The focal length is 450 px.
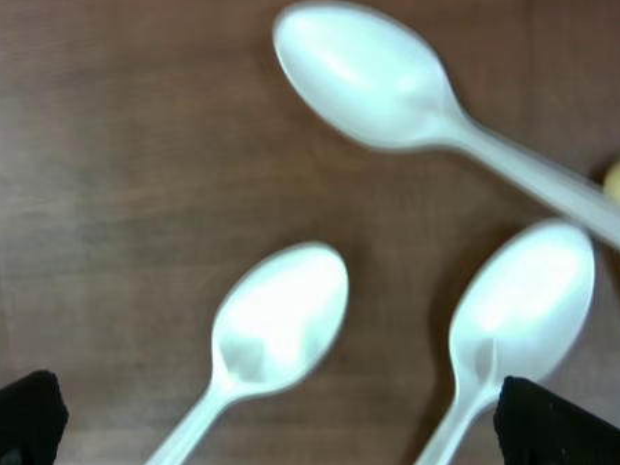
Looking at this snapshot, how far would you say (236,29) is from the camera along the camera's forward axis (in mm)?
157

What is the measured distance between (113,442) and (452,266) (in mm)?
146

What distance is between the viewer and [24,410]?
0.077 metres

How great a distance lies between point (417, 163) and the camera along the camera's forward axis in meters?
0.158

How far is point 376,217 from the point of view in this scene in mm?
160

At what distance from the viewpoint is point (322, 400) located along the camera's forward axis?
6.55 inches

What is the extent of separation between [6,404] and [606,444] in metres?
0.095

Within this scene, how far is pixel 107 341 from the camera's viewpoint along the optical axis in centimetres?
16.8

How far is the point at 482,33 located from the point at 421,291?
0.090m

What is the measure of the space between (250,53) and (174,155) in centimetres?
4.6

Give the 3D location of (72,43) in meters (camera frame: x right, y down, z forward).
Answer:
(-0.089, -0.071, 0.160)

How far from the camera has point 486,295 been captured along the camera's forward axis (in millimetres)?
150

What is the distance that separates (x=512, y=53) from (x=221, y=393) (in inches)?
6.14

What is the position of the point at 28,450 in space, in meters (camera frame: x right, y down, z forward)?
(-0.052, 0.041, 0.079)

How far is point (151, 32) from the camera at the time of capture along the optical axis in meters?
0.158

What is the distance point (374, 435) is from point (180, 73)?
150 mm

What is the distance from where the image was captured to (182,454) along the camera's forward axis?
0.171m

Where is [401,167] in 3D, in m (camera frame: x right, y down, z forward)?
(0.031, -0.023, 0.158)
